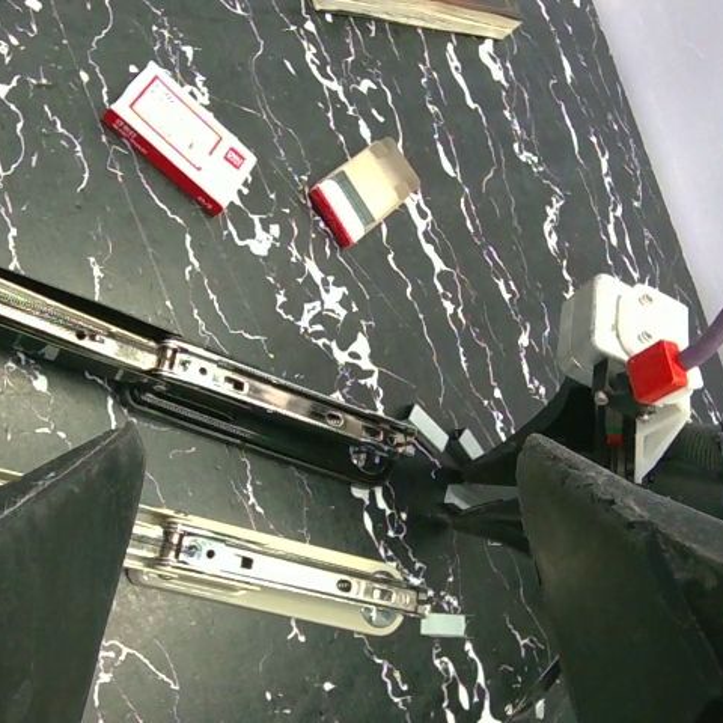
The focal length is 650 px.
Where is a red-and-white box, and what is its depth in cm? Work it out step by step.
Location: (157, 119)
Opposite edges: (125, 88), (238, 188)
Apparent size = √((238 - 125)² + (188 - 88)²) = 151 px
Physical size ≈ 6.8 cm
Distance from the camera = focal length × physical size / apparent size = 650 × 6.8 / 151 = 29.3 cm
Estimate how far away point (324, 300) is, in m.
0.364
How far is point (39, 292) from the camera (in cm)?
24.4
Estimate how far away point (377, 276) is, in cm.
39.4
